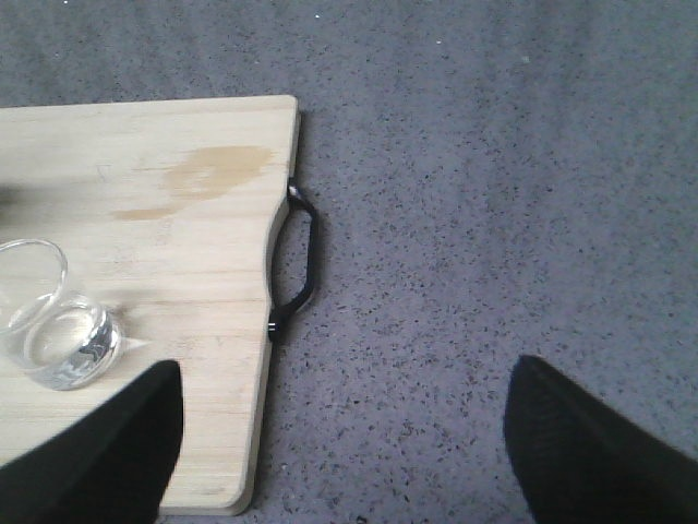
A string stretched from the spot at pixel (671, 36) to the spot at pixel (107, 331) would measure 46.4 cm.
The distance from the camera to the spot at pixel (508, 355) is 27.3 cm.
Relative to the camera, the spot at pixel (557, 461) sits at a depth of 8.7 cm.
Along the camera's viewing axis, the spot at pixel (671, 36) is 43.2 cm out.
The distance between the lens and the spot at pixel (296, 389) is 27.0 cm.
